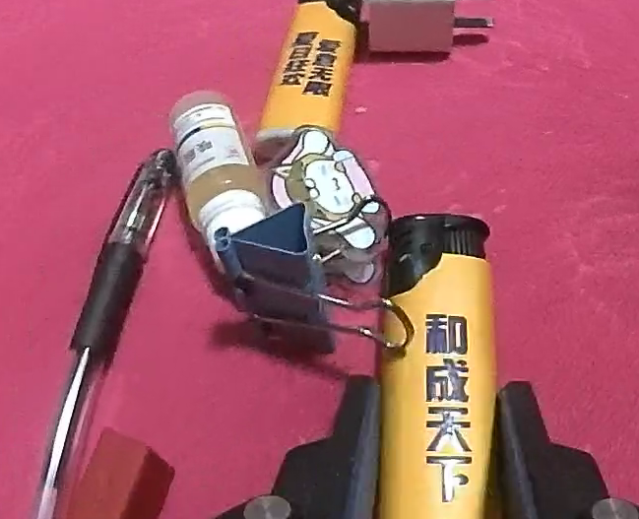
1. Of the small bottle at [211, 165] and the red block at [117, 486], which is a longer way from the camera?
The small bottle
2. Of the pen at [107, 293] and the white charger plug at [413, 8], which is a longer way from the camera?
The white charger plug
3. Of the blue binder clip at [275, 264] and the cartoon keychain at [324, 195], which is a longer way from the camera?
The cartoon keychain
4. Of the spot at [471, 266] and the spot at [345, 47], which is a longer way from the camera?
The spot at [345, 47]
5. Of the spot at [78, 224] and the spot at [360, 465], which is a longer way from the camera?
The spot at [78, 224]
6. Of the spot at [462, 17] and the spot at [125, 279], which is a longer way from the camera?
The spot at [462, 17]
